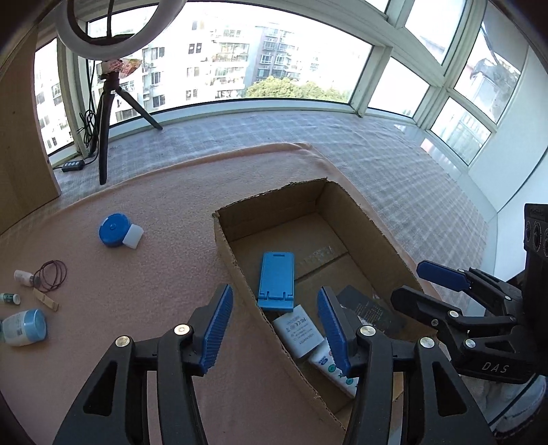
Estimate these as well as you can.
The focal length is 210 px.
Find the depth of the spot at pixel (373, 97). [inches] Tell me briefly. Answer: 28.6 inches from the camera.
How much distance separates the camera from the spot at pixel (157, 271), in inches? Tell me briefly. Answer: Roughly 8.6 inches.
Which one is closer to the lens, the spot at pixel (189, 144) or the spot at pixel (140, 217), in this image? Tell me briefly. Answer: It looks like the spot at pixel (140, 217) is nearer.
What distance separates the spot at pixel (133, 79) from the camera, in inches? Tell me briefly. Answer: Estimated at 11.6 inches.
